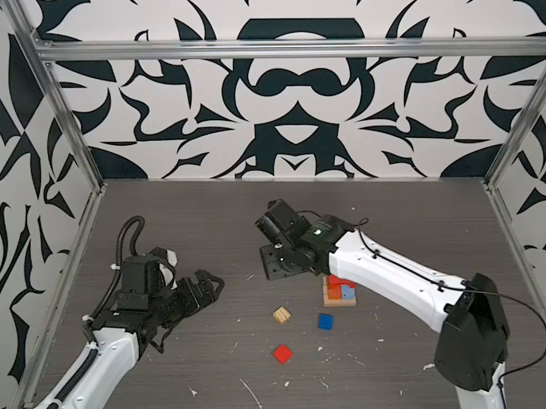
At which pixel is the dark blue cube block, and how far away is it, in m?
(327, 322), 0.949 m
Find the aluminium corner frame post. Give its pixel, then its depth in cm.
(83, 146), 116.7 cm
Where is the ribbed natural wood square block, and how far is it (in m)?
(281, 314), 0.947 m
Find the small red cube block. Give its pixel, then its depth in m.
(282, 354), 0.896 m
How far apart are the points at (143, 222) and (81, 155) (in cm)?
58.7
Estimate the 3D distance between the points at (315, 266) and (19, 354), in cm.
71.4
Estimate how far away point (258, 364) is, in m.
0.892
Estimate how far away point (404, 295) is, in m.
0.547
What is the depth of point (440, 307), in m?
0.509
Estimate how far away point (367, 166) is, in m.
1.250
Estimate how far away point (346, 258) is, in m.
0.586
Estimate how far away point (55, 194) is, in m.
1.080
